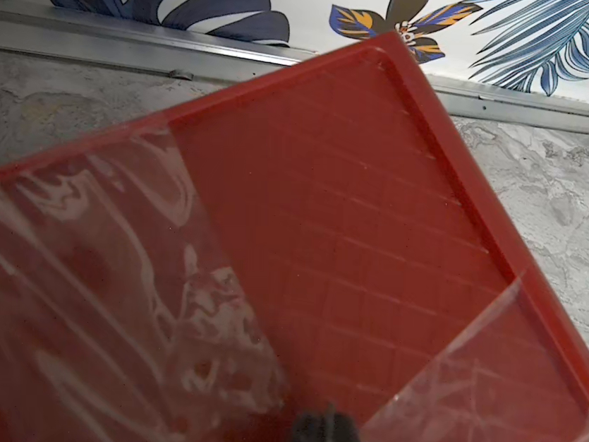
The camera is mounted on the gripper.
Question: From the camera, how far is point [372, 223]? (Unit: mm) Return JSON.
Answer: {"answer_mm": 120}

Question: Which lies at the greater depth: point [527, 289] or point [363, 30]? Return JSON.
Answer: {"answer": "point [363, 30]"}

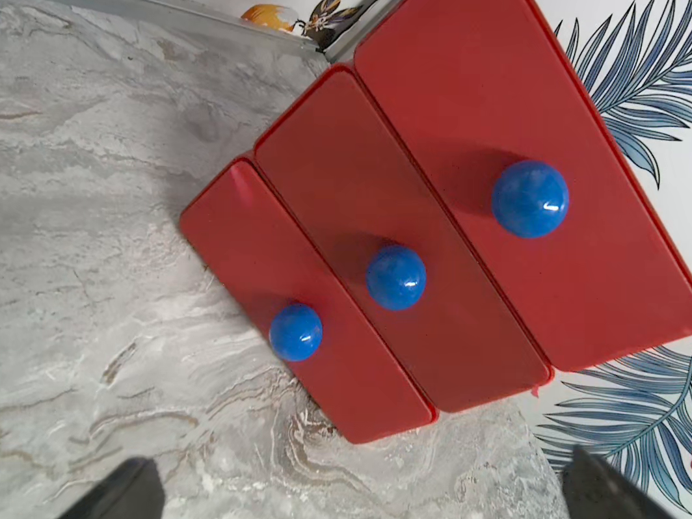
Question: From the camera, how far is point [657, 142]? (Unit: mm) Return JSON.
Answer: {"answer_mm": 462}

Question: Which lies at the greater depth: point [624, 429] or point [101, 99]? Return JSON.
Answer: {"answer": "point [624, 429]"}

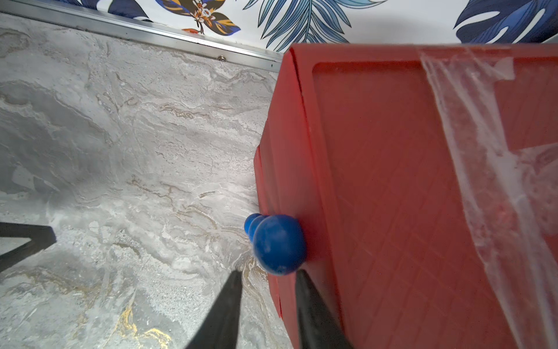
Question: From the camera, how far is point [293, 146]? (Unit: mm) Return JSON.
Answer: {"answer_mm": 110}

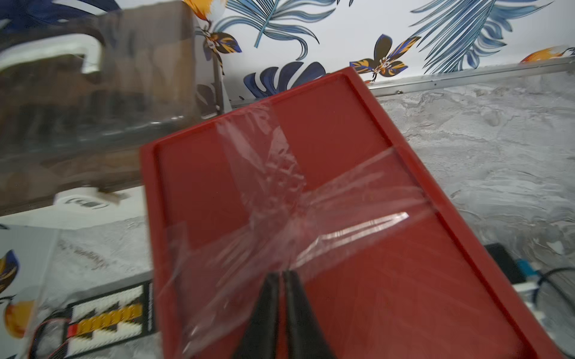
Question: From the camera, how far is point [520, 147]? (Unit: mm) Return JSON.
Answer: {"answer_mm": 374}

